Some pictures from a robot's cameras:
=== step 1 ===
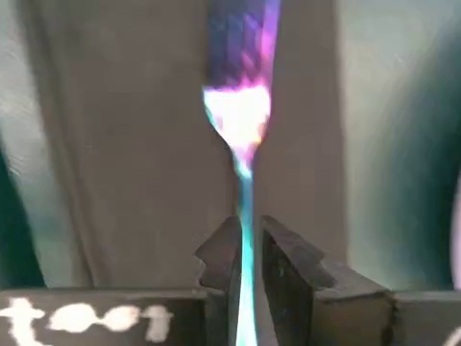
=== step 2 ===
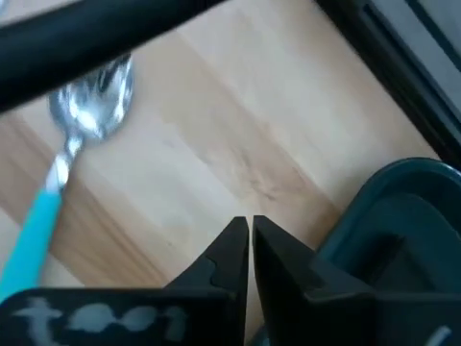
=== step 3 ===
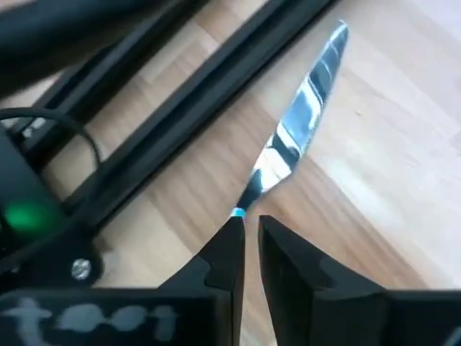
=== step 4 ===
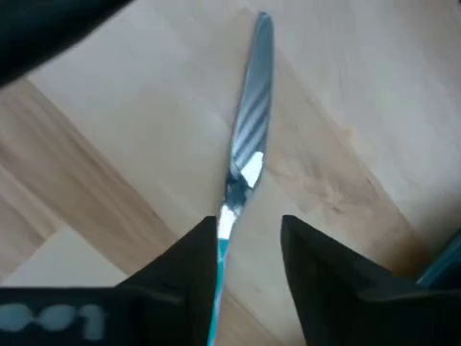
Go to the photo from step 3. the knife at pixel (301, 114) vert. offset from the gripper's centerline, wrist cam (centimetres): up by 3
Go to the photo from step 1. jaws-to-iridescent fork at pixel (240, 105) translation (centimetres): left by 0, up by 4 and forward by 2
